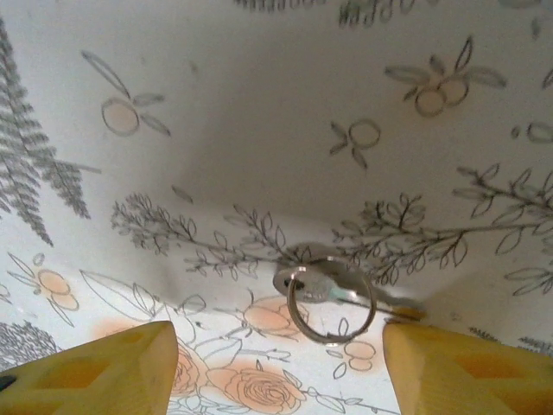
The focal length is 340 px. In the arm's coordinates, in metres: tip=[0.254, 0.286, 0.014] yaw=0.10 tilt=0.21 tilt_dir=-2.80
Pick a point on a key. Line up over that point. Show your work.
Key: pixel (333, 295)
Going straight down, the gripper lands at: (286, 323)
Offset right in the picture: about 0.012 m
Offset up in the picture: about 0.013 m
Picture right, in the arm's axes = (cos(yaw), sin(yaw)) = (cos(0.10), sin(0.10)) = (0.995, 0.100)
Picture up, in the arm's axes = (-sin(yaw), cos(yaw)) = (-0.100, 0.995)
Move = offset right * picture right + offset up * picture up = 0.012 * (0.995, 0.100) + 0.013 * (-0.100, 0.995) = (0.011, 0.014) m
Target = tip + move = (0.254, 0.286) + (0.011, 0.014) = (0.265, 0.300) m
Length of the move = sqrt(0.011^2 + 0.014^2) = 0.018 m
Lined up already (within 0.02 m)? 0.018 < 0.02, so yes
